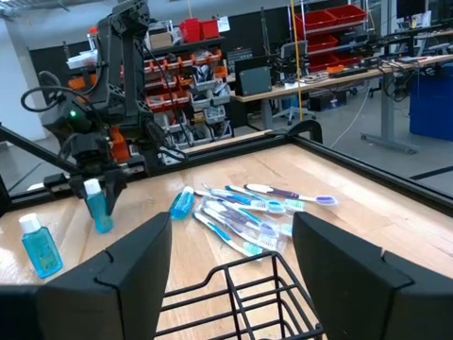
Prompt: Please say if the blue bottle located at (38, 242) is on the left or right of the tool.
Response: The blue bottle located at (38, 242)? left.

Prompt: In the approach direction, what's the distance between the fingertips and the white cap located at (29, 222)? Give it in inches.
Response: That'd be 10.4 in.

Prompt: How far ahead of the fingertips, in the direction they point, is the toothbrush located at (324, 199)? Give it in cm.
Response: I'd say 32.1 cm.

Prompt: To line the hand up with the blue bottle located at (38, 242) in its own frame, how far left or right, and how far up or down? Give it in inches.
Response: Move the gripper 9.4 in to the left and 7.2 in down.

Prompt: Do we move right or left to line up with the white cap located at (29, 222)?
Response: From what I can see, left.

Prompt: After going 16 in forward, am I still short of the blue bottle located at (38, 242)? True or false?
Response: false

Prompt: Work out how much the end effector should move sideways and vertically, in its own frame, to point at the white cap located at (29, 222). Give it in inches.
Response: The sideways and vertical offset from the gripper's axis to the white cap located at (29, 222) is 9.7 in to the left and 6.0 in down.

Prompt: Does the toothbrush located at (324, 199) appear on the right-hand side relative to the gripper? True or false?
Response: true

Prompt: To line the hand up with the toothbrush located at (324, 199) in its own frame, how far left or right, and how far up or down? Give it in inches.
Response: To center the toothbrush located at (324, 199) on the tool axis, the gripper moves 6.8 in to the right and 5.8 in down.

